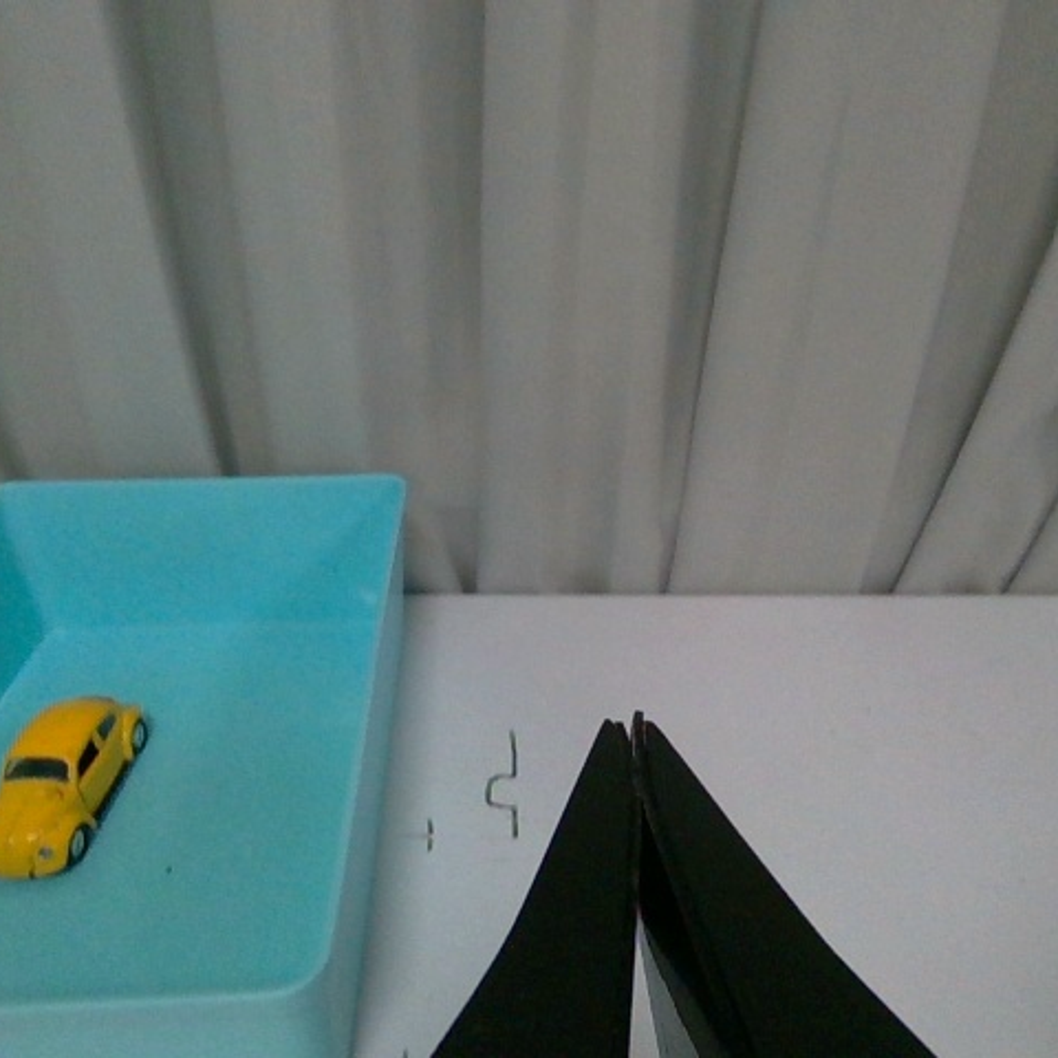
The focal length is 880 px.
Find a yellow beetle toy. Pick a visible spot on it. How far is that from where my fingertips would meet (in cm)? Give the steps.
Where the fingertips would meet: at (609, 727), depth ≈ 10.2 cm
Yellow beetle toy: at (56, 785), depth ≈ 39.7 cm
Ahead = object depth − fingertip depth = 39.7 − 10.2 = 29.5 cm
Right of the fingertips ≈ -22.6 cm
Down from the fingertips ≈ 9.0 cm
Straight-line distance = √(ahead² + right² + down²) = √(29.5² + (-22.6)² + 9.0²) = 38.2 cm
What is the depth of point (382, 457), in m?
0.528
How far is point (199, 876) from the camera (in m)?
0.392
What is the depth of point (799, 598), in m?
0.592
